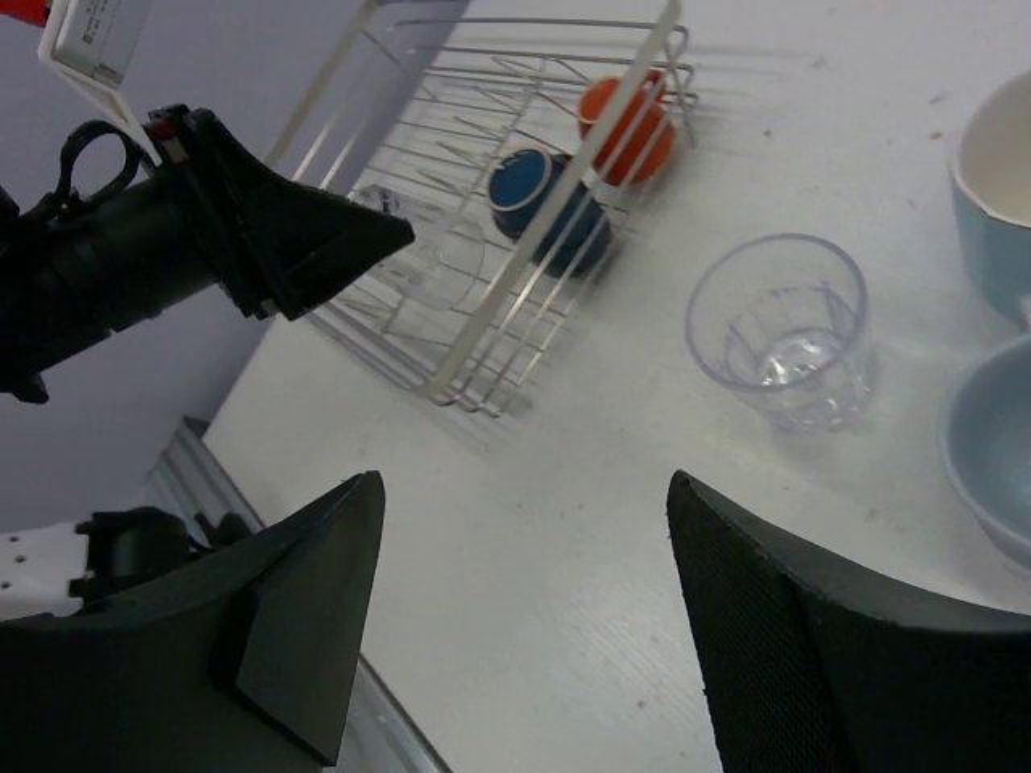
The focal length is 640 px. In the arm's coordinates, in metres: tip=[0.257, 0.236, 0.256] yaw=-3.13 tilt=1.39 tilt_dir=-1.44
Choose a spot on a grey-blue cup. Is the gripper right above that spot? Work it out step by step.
Grey-blue cup: at (986, 443)
Where the gripper would land: (789, 609)
Offset right in the image ≈ 0.103 m
Offset up in the image ≈ 0.046 m
Image right, in the arm's axes = (cos(yaw), sin(yaw)) = (cos(-3.13), sin(-3.13)) = (-1.000, -0.012)
Image up, in the arm's axes = (-sin(yaw), cos(yaw)) = (0.012, -1.000)
Move = offset right · image right + offset up · image up = 0.103 · (-1.000, -0.012) + 0.046 · (0.012, -1.000) = (-0.102, -0.047) m
Target = tip + move = (0.257, 0.236) + (-0.102, -0.047) = (0.155, 0.189) m
Distance to move = √((-0.102)² + (-0.047)²) = 0.112 m
Lined up (within 0.02 m)? 0.112 ≥ 0.02, so no
